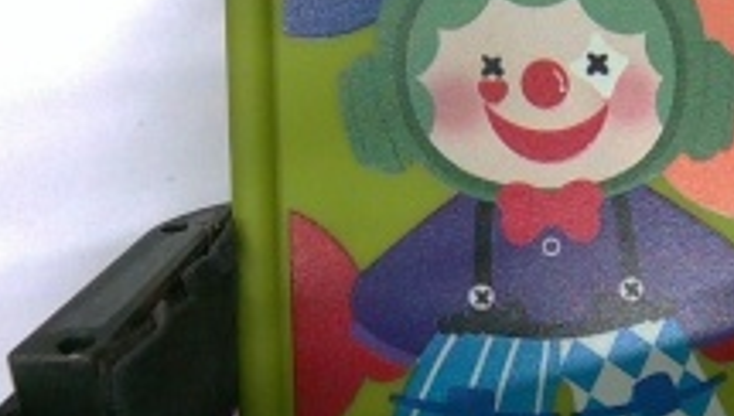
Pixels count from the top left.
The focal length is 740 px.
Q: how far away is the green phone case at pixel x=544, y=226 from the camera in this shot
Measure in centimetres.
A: 8.1cm.
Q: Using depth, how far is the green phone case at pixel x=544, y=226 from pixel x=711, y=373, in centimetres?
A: 2.6cm.
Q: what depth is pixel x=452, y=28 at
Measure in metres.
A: 0.084m.
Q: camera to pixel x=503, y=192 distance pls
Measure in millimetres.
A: 82mm.
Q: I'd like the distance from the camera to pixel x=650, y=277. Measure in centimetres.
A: 8.0cm.
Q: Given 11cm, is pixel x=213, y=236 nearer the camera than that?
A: Yes.
